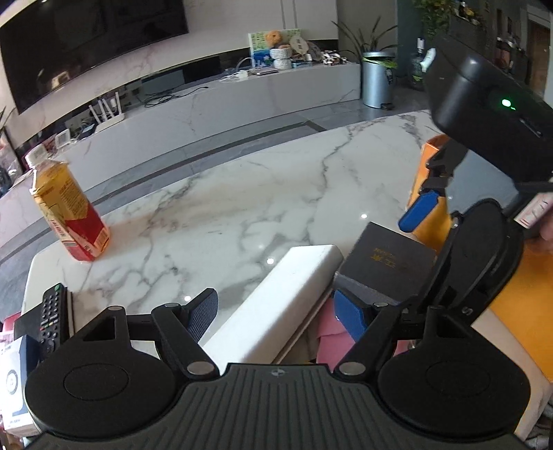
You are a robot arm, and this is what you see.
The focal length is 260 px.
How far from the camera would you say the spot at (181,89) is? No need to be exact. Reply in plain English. The spot at (181,89) sits 1.3 m from the camera.
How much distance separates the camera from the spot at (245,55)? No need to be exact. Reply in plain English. The spot at (245,55) sits 1.4 m from the camera.
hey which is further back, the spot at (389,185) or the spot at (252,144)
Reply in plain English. For the spot at (389,185) versus the spot at (252,144), the deeper object is the spot at (252,144).
